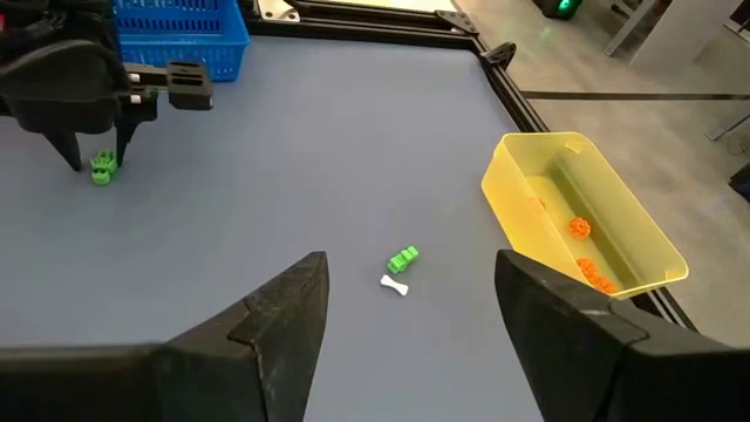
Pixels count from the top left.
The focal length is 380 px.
Q: whats the distance to the small white bone from the gripper fingers
A: about 23.1 centimetres
